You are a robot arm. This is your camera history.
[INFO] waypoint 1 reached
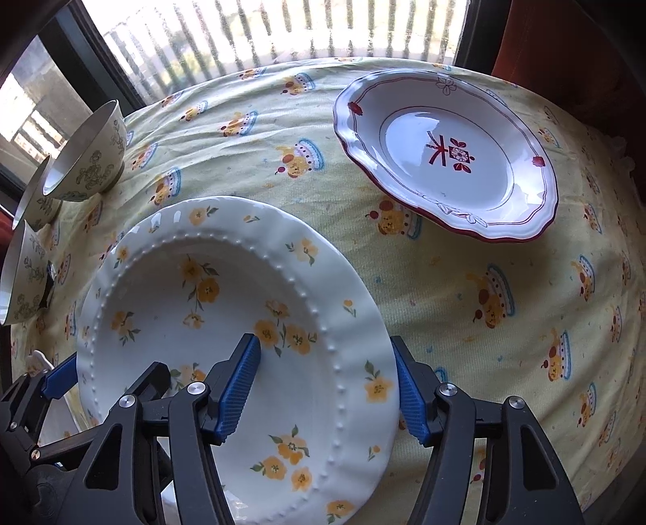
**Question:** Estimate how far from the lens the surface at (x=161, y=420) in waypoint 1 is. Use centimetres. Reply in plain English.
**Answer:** It's 6.0 centimetres away.

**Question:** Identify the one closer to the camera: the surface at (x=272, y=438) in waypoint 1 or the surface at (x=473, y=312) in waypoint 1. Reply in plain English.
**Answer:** The surface at (x=272, y=438) in waypoint 1 is nearer.

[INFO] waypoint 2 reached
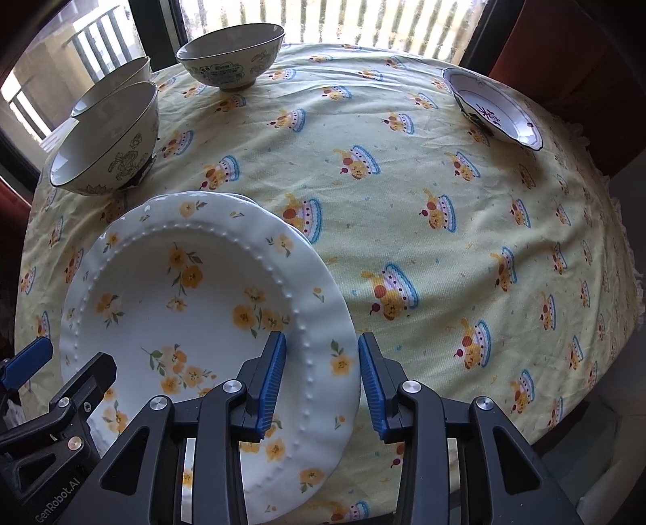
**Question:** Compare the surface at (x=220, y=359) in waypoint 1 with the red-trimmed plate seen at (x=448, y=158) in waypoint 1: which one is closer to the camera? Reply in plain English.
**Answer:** That would be the surface at (x=220, y=359) in waypoint 1.

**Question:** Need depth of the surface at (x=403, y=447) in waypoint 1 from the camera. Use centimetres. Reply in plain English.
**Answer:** The depth is 10.9 centimetres.

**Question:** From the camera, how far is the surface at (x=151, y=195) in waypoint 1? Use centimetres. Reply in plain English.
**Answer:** The camera is 17.4 centimetres from the surface at (x=151, y=195) in waypoint 1.

